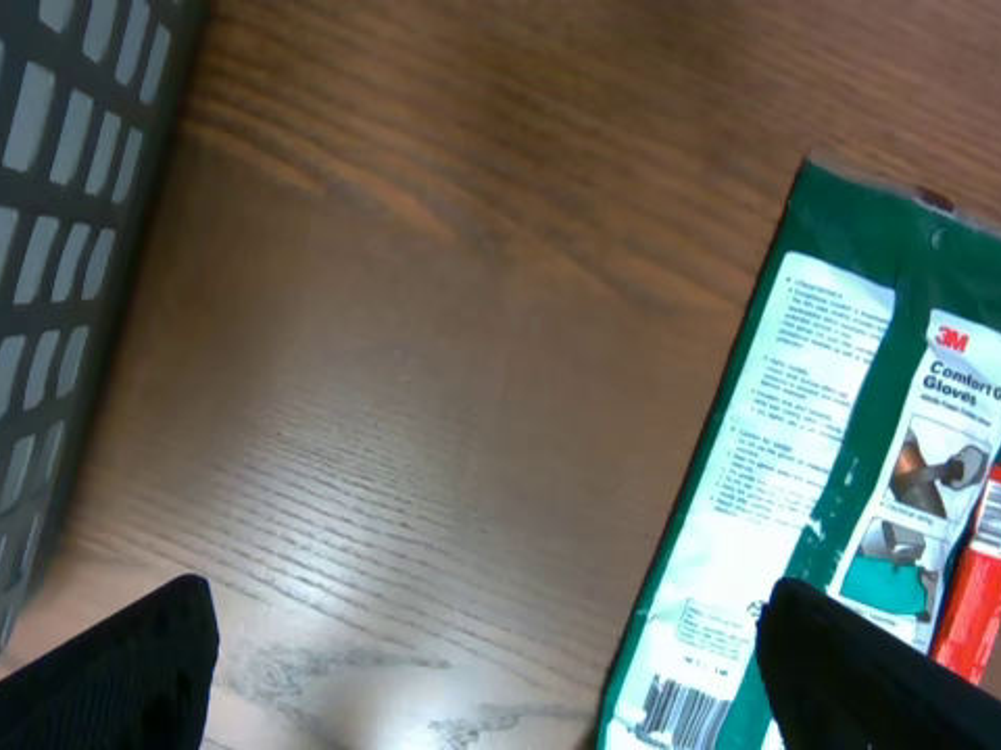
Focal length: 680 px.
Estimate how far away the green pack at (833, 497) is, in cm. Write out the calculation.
Actual size: about 12.1 cm
Opposite edges: (696, 446), (954, 543)
Size in the image = sqrt((954 - 696)^2 + (543 - 446)^2) = 276 px
Depth = focal length * actual size / size in the image = 680 * 12.1 / 276 = 29.8 cm
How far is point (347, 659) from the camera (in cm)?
30.7
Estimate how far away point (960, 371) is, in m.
0.293
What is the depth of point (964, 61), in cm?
29.4
